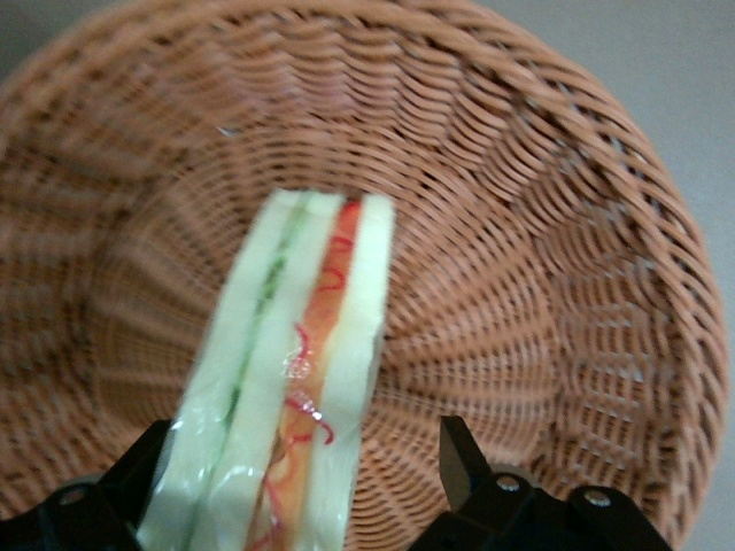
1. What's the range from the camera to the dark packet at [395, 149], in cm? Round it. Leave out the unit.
can't see any dark packet
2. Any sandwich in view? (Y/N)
Y
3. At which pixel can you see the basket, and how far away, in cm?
[517, 230], 18 centimeters
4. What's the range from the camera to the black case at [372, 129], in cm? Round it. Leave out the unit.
no black case in view
